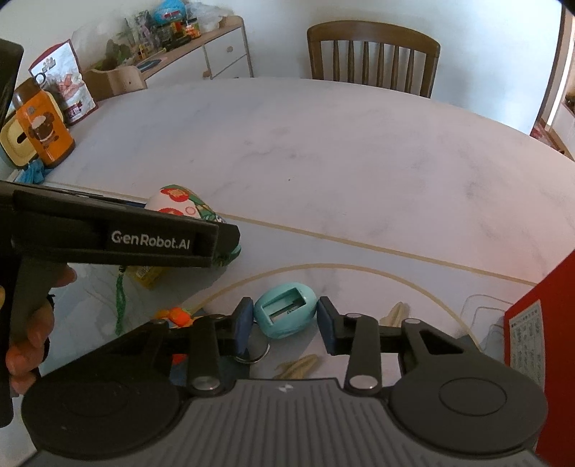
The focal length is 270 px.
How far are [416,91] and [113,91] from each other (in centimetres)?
96.3

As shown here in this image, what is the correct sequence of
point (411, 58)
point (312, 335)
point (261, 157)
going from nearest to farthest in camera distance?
1. point (312, 335)
2. point (261, 157)
3. point (411, 58)

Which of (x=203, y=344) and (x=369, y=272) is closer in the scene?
(x=203, y=344)

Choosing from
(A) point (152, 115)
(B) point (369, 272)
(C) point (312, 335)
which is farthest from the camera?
(A) point (152, 115)

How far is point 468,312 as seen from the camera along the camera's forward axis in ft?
0.51

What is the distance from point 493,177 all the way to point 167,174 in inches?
14.51

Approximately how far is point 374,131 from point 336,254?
17.3 centimetres

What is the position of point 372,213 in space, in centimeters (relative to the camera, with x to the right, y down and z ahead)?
(7.3, -2.2, 21.4)

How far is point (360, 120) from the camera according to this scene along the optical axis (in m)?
0.30

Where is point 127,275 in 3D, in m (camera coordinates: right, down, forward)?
(-0.137, 0.031, 0.204)

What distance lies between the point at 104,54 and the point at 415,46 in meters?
0.99

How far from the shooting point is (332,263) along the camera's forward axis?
192 mm

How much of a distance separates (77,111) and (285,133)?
1.952 ft

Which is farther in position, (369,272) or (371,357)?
(369,272)

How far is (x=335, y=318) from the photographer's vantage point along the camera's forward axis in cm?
10.4

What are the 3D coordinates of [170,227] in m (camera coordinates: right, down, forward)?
(-0.041, -0.004, 0.089)

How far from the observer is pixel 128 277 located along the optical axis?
20.3cm

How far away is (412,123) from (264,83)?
24.7 centimetres

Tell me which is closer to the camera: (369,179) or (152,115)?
(369,179)

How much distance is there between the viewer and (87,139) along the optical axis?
0.40 metres

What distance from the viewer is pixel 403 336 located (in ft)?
0.27

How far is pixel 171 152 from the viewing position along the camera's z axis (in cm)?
30.5

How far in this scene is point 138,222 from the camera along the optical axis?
0.08 metres
